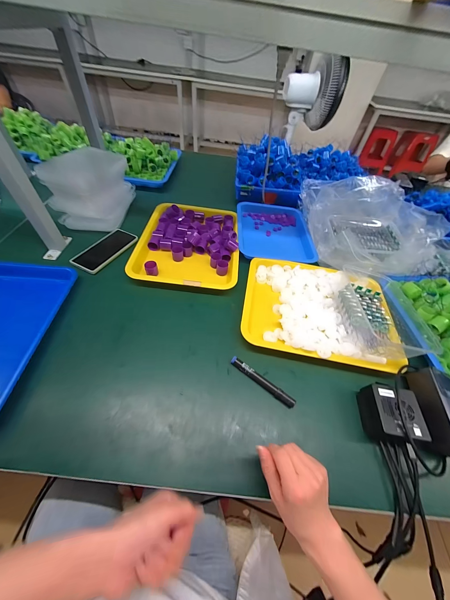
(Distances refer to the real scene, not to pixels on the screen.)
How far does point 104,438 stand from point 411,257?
2.613 ft

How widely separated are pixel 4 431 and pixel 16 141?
0.98 metres

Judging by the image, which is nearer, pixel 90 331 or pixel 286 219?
pixel 90 331

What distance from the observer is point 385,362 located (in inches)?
17.06

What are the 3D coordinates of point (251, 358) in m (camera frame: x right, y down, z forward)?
(0.053, 0.117, 0.433)

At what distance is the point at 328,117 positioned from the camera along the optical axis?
1.02 m

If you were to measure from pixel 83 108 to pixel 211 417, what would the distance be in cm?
81.5

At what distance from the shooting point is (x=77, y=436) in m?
0.34

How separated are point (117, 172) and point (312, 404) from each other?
74.4cm

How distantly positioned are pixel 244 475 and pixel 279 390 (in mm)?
135

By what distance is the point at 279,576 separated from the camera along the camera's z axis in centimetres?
37.0

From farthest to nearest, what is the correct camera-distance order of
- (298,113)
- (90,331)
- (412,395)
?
(298,113)
(90,331)
(412,395)

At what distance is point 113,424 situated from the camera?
34.9cm

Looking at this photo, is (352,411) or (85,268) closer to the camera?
(352,411)

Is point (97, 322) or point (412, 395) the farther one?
point (97, 322)

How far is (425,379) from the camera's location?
0.40 meters

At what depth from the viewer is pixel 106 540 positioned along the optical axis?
207mm

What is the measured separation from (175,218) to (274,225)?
0.31m

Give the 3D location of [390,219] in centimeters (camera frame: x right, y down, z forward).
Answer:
(49.2, -23.9, 65.2)

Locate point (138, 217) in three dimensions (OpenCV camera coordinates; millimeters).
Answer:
(-275, -264, 699)

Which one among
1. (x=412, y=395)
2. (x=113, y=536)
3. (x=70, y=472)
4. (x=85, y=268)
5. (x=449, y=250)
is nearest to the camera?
(x=113, y=536)

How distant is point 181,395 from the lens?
1.247 feet

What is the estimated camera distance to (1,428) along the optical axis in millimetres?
319
